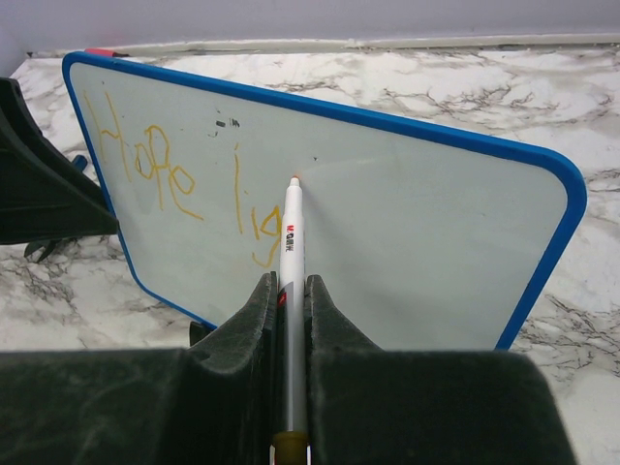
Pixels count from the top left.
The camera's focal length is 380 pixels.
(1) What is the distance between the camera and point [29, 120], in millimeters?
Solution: It's 276 mm away.
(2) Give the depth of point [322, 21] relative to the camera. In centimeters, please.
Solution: Somewhere near 55.4 cm.
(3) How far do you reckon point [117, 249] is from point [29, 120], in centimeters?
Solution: Roughly 16.9 cm.
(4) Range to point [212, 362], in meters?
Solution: Depth: 0.070 m.
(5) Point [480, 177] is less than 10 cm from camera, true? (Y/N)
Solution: N
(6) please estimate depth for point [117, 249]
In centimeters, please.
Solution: Maybe 41.3 cm.
